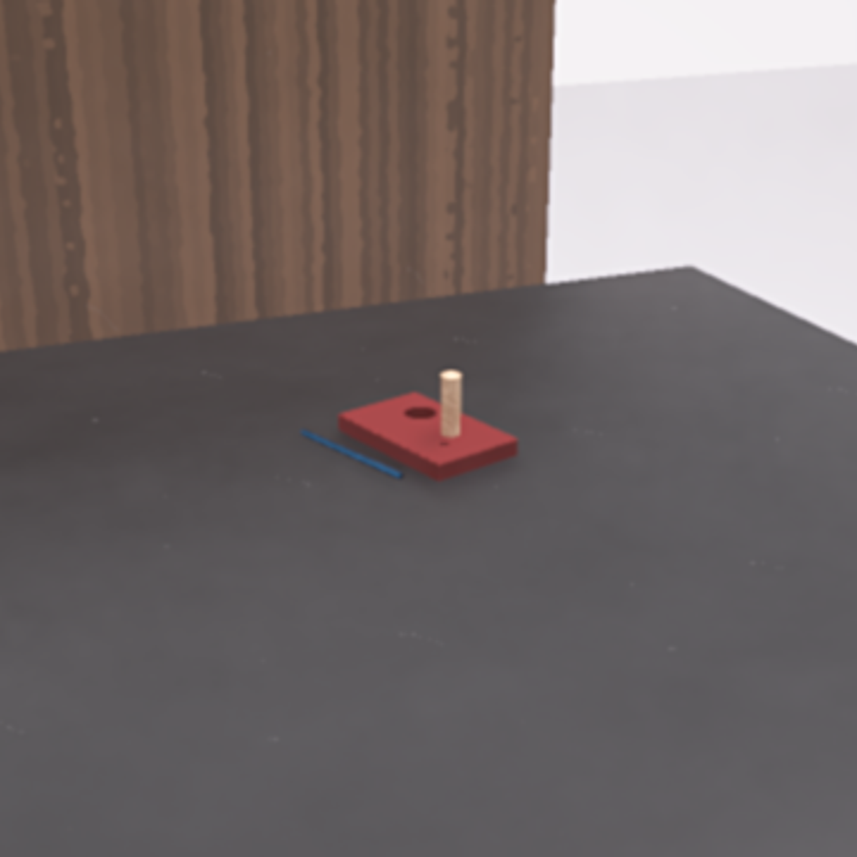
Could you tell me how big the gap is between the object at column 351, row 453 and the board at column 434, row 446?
around 1.2 cm
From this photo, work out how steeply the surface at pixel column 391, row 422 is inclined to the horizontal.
around 0°
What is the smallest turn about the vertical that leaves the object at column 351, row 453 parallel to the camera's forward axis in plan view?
around 43°
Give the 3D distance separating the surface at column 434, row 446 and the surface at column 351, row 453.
around 4.6 cm
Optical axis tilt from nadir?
around 68°
